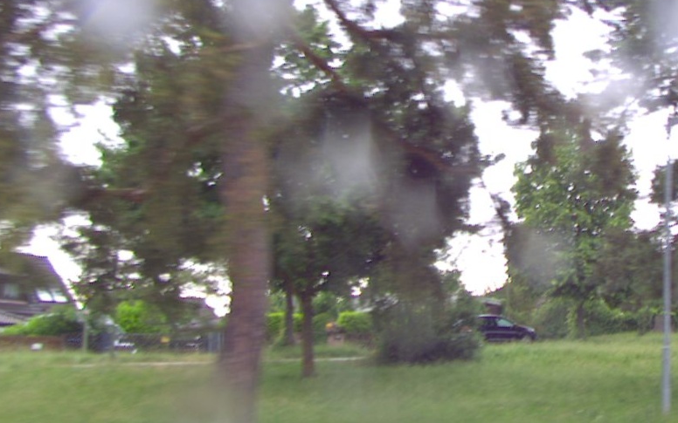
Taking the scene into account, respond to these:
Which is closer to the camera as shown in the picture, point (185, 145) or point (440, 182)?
point (185, 145)

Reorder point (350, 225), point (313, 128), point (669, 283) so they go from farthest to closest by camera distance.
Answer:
point (350, 225) → point (669, 283) → point (313, 128)

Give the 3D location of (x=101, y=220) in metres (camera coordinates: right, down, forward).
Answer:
(-2.73, 0.12, 10.71)

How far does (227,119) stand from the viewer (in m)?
9.11

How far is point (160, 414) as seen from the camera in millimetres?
14528

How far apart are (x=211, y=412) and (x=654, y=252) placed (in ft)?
27.9

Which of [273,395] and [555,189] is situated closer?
[273,395]

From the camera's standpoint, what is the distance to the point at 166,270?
1223 centimetres

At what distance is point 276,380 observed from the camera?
66.8 ft

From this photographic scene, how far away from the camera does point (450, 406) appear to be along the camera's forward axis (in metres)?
14.2

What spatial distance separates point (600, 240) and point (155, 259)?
11843mm

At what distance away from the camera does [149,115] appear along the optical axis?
1244 centimetres

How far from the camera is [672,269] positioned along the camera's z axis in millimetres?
12561

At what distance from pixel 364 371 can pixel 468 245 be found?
9827 millimetres

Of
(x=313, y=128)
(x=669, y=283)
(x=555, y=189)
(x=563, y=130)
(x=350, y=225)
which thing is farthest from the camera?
(x=555, y=189)

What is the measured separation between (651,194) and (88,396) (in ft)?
40.3

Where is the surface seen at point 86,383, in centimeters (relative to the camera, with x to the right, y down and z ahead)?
(-545, 367, 1965)

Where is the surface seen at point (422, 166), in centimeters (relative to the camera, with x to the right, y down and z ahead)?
(123, -63, 1260)

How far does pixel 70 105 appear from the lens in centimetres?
811

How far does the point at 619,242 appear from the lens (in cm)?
1816

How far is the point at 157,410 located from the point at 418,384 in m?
5.39

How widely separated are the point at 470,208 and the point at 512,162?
2551 cm

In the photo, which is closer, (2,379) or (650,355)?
(2,379)
